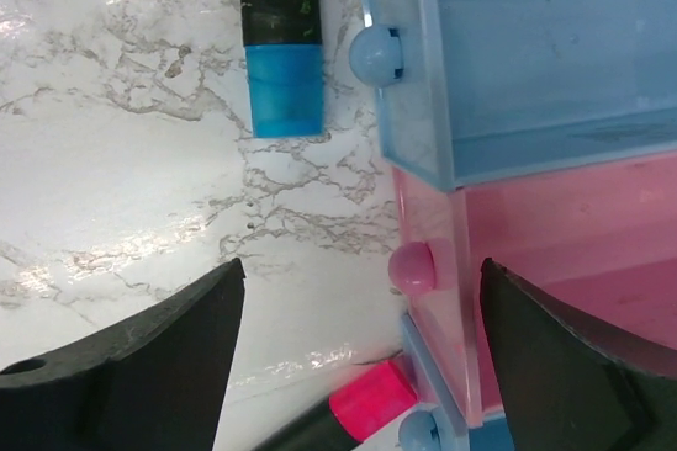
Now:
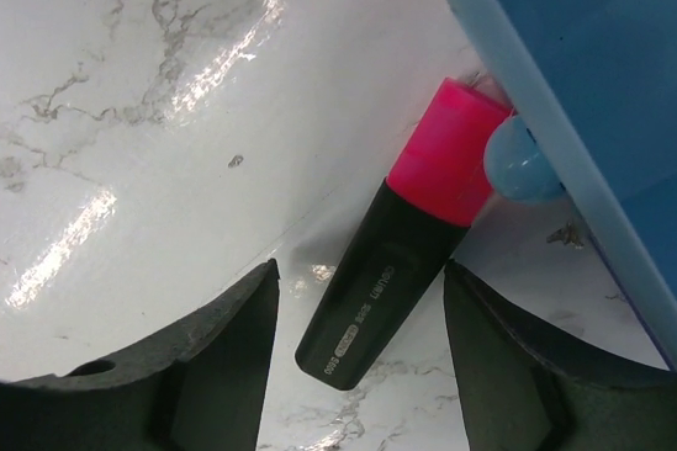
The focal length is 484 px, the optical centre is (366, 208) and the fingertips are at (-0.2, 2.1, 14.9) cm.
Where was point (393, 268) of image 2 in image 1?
out of view
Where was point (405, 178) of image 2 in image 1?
[343, 409]
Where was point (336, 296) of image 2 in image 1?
out of view
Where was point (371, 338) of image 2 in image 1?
out of view
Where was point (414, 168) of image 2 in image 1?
[350, 406]
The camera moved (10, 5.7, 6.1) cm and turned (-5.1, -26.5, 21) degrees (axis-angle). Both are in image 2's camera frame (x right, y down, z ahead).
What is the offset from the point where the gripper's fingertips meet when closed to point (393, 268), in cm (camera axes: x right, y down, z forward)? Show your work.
Same point in image 1: out of view, so can't triangulate
Depth ≈ 13.8 cm
Right of the camera = (x - centre x) × depth / focal length = (393 - 366) × 13.8 / 484 = 0.8 cm
Down from the camera = (y - centre y) × depth / focal length = (268 - 208) × 13.8 / 484 = 1.7 cm
Offset = (right, down, depth) - fingertips = (0.8, 1.7, 13.8) - (-0.2, 2.1, 14.9) = (1.0, -0.4, -1.1) cm
Between the fingers? maybe
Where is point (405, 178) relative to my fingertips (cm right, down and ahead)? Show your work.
Same point in image 1: (343, 409)
Lens distortion: small
With the camera's turn undone = (343, 409) rotated by (5.1, 26.5, -21) degrees = (648, 333)
Shift in x = 648 - 405 = 243 px
Pixels from centre = 648 - 366 = 282 px
Depth = (focal length × move right - pixels from centre × move ahead) / shift = (484 × 10 - 282 × 6.1) / 243 = (4840 - 1720.2) / 243 = 3119.8 / 243 = 12.8 cm
Right of the camera = (x - centre x) × depth / focal length = (405 - 366) × 12.8 / 484 = 1.0 cm
Down from the camera = (y - centre y) × depth / focal length = (178 - 208) × 12.8 / 484 = -0.8 cm
Offset = (right, down, depth) - fingertips = (1.0, -0.8, 12.8) - (-0.2, 2.1, 14.9) = (1.2, -2.9, -2.1) cm
Between the fingers? no
